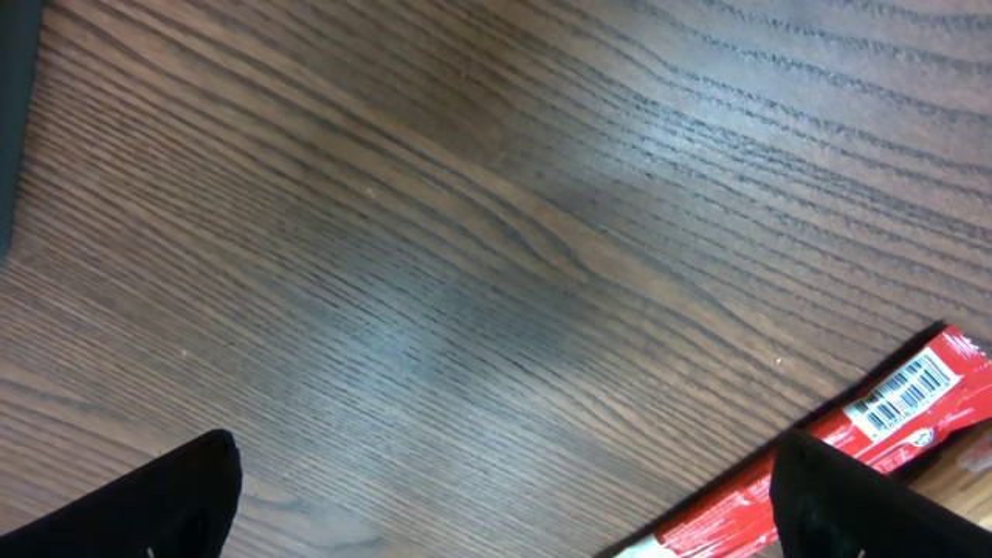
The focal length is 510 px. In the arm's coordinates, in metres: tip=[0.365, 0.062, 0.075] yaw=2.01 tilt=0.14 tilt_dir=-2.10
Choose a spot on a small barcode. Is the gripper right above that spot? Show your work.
Small barcode: pixel (904, 396)
Spot straight below the gripper: (514, 299)
Error right in the picture ≈ 0.130 m
Error up in the picture ≈ -0.026 m
Picture right, in the arm's axes = (cos(yaw), sin(yaw)) = (cos(2.01), sin(2.01)) = (-0.425, 0.905)
Picture up, in the arm's axes = (-sin(yaw), cos(yaw)) = (-0.905, -0.425)
Move = error right × picture right + error up × picture up = 0.130 × (-0.425, 0.905) + (-0.026) × (-0.905, -0.425) = (-0.032, 0.129) m
Goal = tip + move = (0.365, 0.062) + (-0.032, 0.129) = (0.333, 0.191) m
Distance to move = √((-0.032)² + 0.129²) = 0.133 m
Lined up (within 0.02 m)? 0.133 ≥ 0.02, so no
